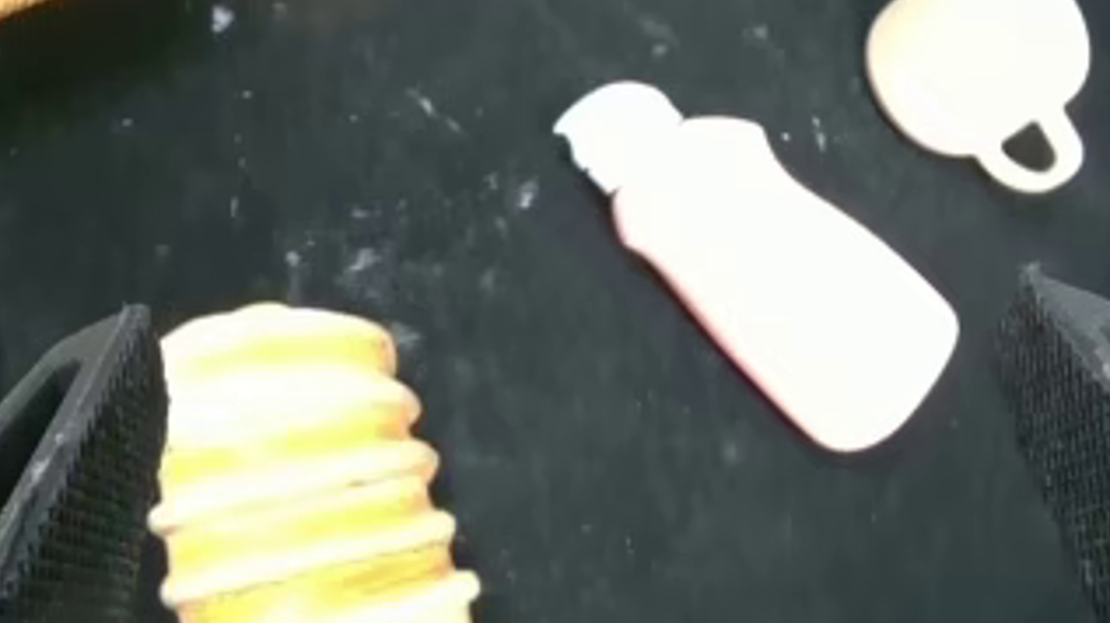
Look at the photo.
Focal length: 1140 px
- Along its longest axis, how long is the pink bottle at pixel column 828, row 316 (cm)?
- I'd guess 11.6 cm.
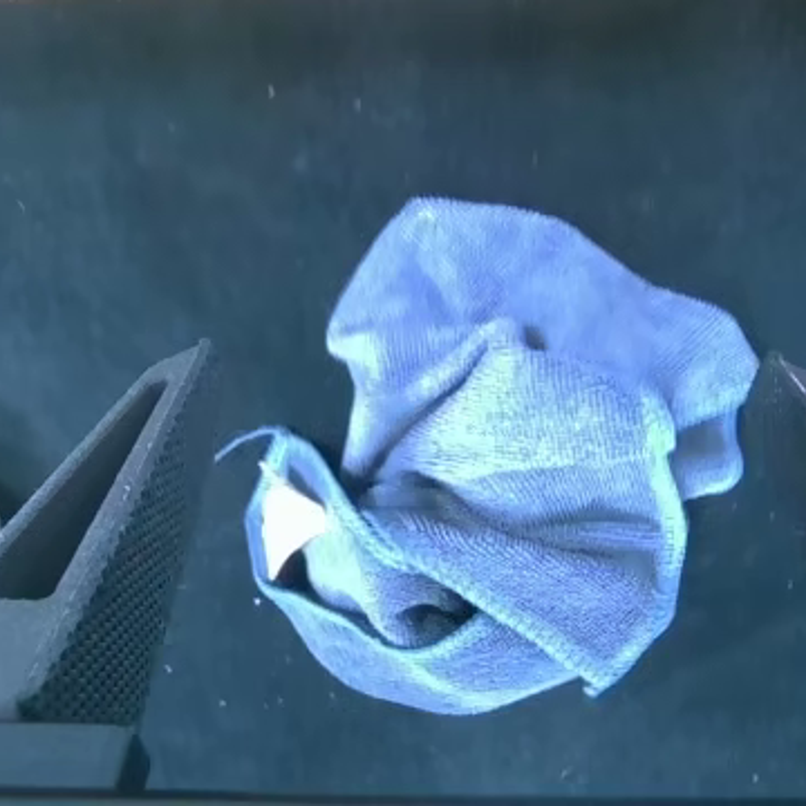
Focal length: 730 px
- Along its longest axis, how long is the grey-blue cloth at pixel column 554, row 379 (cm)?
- I'd guess 14.3 cm.
